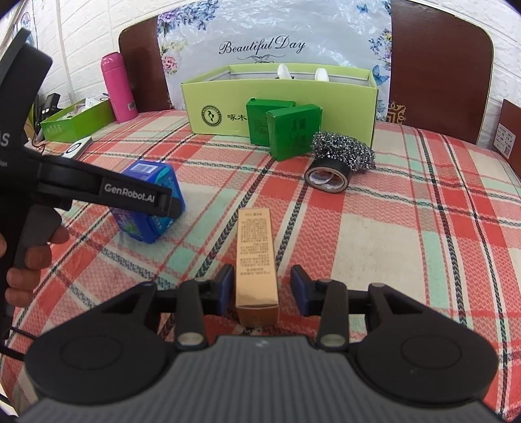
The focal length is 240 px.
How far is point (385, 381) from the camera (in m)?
0.038
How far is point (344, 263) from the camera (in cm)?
17.6
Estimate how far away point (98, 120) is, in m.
0.501
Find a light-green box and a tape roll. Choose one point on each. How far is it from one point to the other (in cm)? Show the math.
Light-green box: at (218, 96), depth ≈ 31.2 cm
Tape roll: at (330, 175), depth ≈ 24.2 cm
Difference in the image plane ≈ 18.3 cm
Depth difference = 31.2 − 24.2 = 7.0 cm
Distance = √(difference in the image plane² + depth difference²) = √(18.3² + 7.0²) = 19.6 cm
